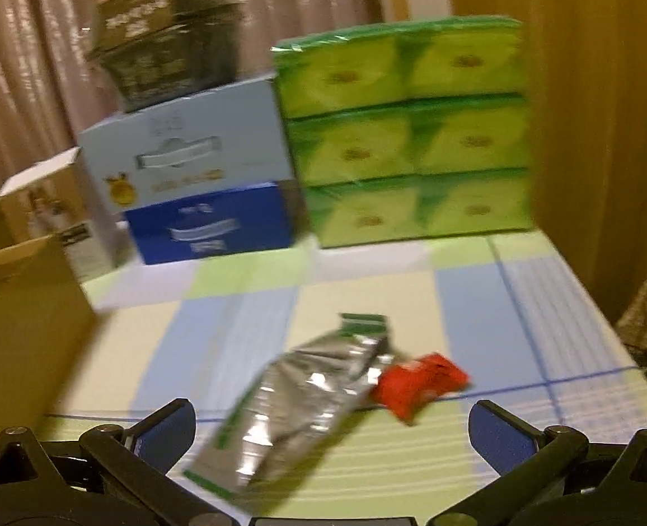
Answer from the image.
The estimated depth of the surface at (93, 263) from the camera is fifty-seven centimetres.
The Euclidean distance from the surface at (291, 468) to the surface at (4, 162) measures two hundred four centimetres.
The z-distance from the camera to the surface at (542, 257) is forty-three centimetres.
In this image, the surface at (4, 162) is behind the surface at (582, 298) by roughly one hundred sixteen centimetres.
